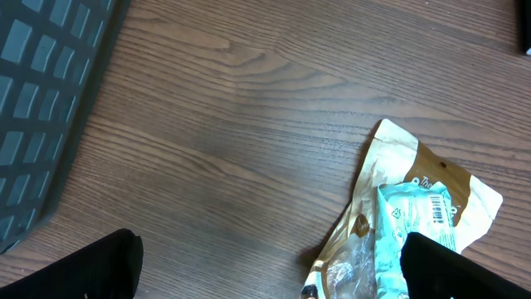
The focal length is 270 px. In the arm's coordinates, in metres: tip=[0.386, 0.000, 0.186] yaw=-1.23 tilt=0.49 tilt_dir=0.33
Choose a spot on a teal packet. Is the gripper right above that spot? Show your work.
Teal packet: pixel (413, 208)
Spot straight below the gripper: (265, 187)
Gap right in the image ≈ 0.132 m
Gap up in the image ≈ -0.013 m
Image right, in the arm's axes = (cos(yaw), sin(yaw)) = (cos(-1.23), sin(-1.23)) = (0.334, -0.942)
Image up, in the arm's axes = (-sin(yaw), cos(yaw)) = (0.942, 0.334)
Move = gap right × image right + gap up × image up = 0.132 × (0.334, -0.942) + (-0.013) × (0.942, 0.334) = (0.032, -0.129) m
Goal = tip + move = (0.386, 0.000) + (0.032, -0.129) = (0.418, -0.129) m
Distance to move = √(0.032² + (-0.129)²) = 0.133 m
Lined up (within 0.02 m)? 0.133 ≥ 0.02, so no
